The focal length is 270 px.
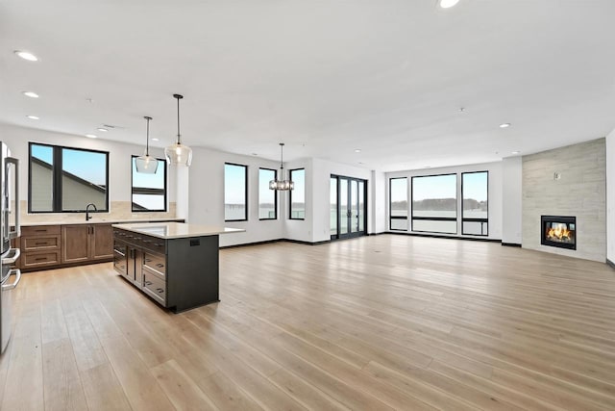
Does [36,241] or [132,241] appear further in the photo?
[36,241]

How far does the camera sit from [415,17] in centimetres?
220

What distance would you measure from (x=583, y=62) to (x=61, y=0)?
4.78 meters

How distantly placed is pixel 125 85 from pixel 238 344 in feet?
11.0

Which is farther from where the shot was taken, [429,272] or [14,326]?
[429,272]

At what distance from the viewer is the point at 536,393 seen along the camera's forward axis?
1867 mm

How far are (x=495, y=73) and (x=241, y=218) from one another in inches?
279

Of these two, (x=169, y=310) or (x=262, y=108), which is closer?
(x=169, y=310)

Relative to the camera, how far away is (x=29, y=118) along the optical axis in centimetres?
485

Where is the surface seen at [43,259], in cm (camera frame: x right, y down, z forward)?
(-499, 102, 519)

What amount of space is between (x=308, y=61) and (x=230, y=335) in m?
2.91

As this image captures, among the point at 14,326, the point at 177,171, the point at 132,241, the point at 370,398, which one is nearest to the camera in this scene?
the point at 370,398

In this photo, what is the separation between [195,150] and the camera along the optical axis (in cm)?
731

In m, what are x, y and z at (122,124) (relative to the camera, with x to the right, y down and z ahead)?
(-3.47, -1.51, 5.14)

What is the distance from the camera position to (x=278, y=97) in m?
3.87

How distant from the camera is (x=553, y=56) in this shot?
9.00ft

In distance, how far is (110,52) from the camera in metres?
2.72

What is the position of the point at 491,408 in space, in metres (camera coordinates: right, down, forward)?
(1.16, 1.28, 1.73)

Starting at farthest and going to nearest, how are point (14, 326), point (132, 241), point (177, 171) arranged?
point (177, 171) > point (132, 241) > point (14, 326)

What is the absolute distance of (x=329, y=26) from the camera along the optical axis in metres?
2.33

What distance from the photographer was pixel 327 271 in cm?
525

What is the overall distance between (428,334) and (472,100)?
3.23 m

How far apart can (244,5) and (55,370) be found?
318 cm
